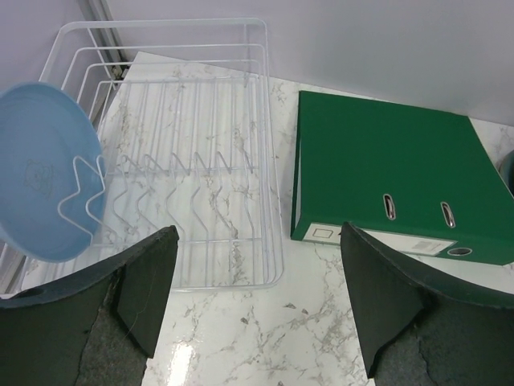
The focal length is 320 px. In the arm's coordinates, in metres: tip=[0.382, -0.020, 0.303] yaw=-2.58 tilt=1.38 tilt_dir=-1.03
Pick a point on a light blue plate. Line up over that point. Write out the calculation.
Light blue plate: at (45, 129)
Spot straight below the gripper: (241, 316)
Offset right in the picture ~ -0.234 m
Offset up in the picture ~ 0.182 m
Picture right, in the arm's axes = (cos(yaw), sin(yaw)) = (cos(-2.58), sin(-2.58)) = (-0.846, -0.533)
Picture up, in the arm's axes = (-sin(yaw), cos(yaw)) = (0.533, -0.846)
Move = offset right * picture right + offset up * picture up = -0.234 * (-0.846, -0.533) + 0.182 * (0.533, -0.846) = (0.295, -0.029) m
Goal = tip + move = (0.382, -0.020) + (0.295, -0.029) = (0.677, -0.049) m
Distance to move = sqrt(0.295**2 + (-0.029)**2) = 0.296 m
Lined up before moving (within 0.02 m)? 0.296 >= 0.02, so no
